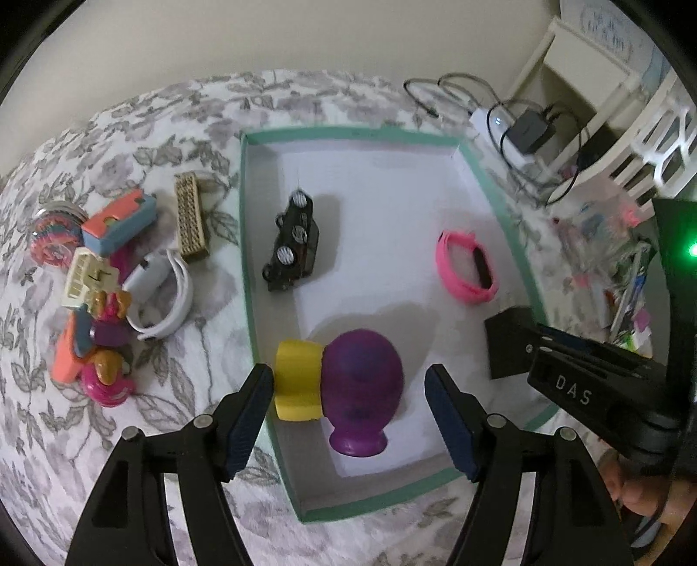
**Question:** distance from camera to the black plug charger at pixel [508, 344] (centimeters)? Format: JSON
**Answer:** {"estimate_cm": 18}

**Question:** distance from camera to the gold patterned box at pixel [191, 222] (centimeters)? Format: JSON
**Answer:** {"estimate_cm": 17}

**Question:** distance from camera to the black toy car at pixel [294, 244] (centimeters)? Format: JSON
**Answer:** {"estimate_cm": 16}

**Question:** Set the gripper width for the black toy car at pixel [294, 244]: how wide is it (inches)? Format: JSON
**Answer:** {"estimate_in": 1}

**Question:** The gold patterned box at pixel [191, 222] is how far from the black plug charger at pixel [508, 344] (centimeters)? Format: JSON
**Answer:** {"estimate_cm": 26}

